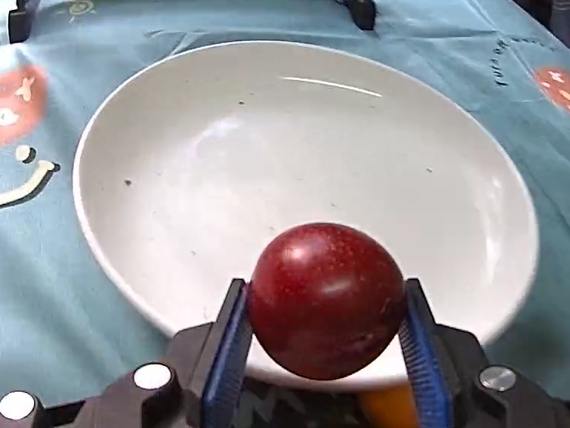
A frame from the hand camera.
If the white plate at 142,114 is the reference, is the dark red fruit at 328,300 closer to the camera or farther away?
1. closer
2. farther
1.

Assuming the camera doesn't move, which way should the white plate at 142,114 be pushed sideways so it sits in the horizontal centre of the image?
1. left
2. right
2.

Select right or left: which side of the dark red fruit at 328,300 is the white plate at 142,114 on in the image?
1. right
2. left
2.

